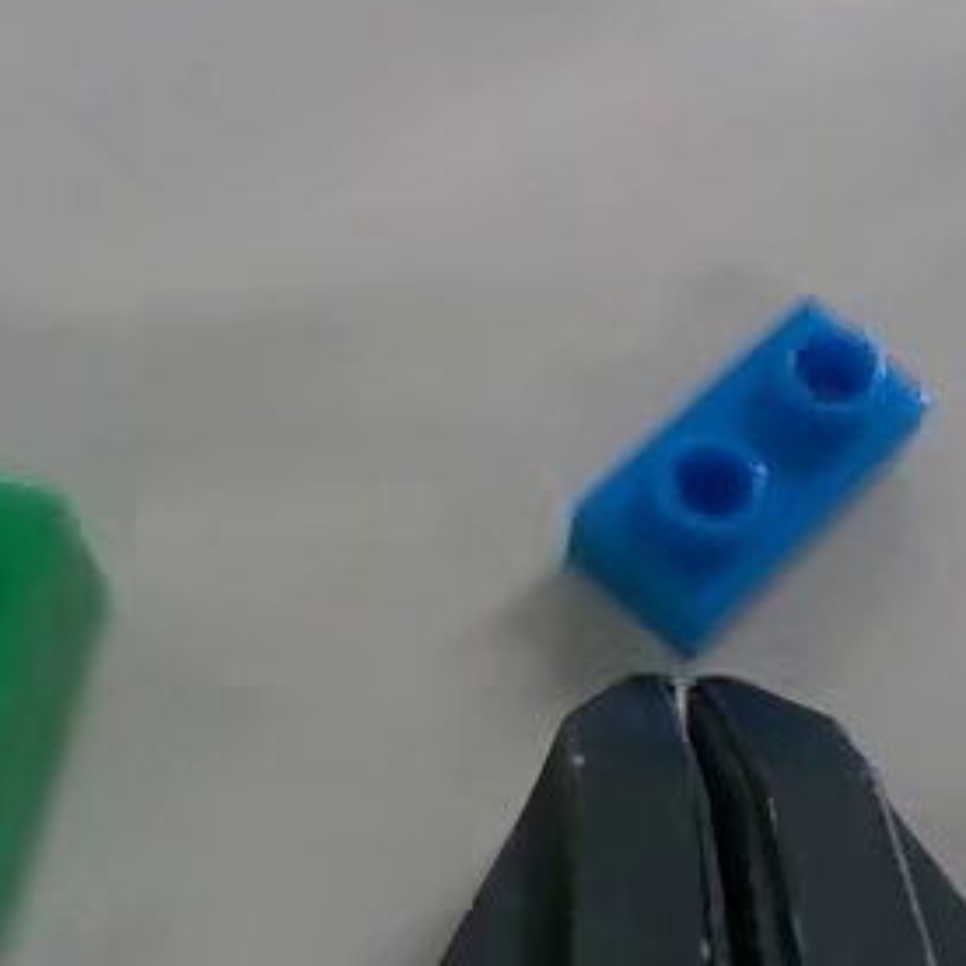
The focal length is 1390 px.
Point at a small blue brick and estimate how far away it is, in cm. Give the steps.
Location: (712, 505)
Edge pixels: (618, 597), (873, 343)
Size in pixels = sqrt((873 - 618)**2 + (597 - 343)**2) = 360 px
True size ~ 3.3 cm
Depth = focal length * true size / size in pixels = 1390 * 3.3 / 360 = 12.7 cm
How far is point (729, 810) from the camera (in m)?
0.077
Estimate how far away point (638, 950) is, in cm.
6.5
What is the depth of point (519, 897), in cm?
7.3
